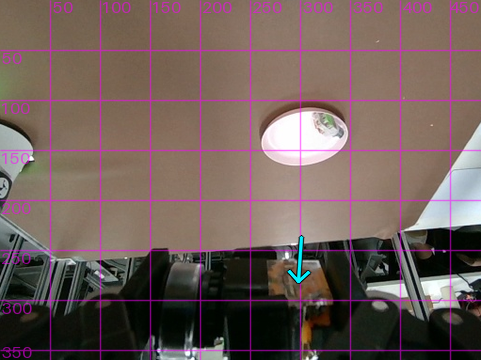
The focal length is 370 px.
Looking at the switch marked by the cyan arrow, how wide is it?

23 mm

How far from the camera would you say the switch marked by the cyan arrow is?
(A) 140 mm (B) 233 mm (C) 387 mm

(A) 140 mm

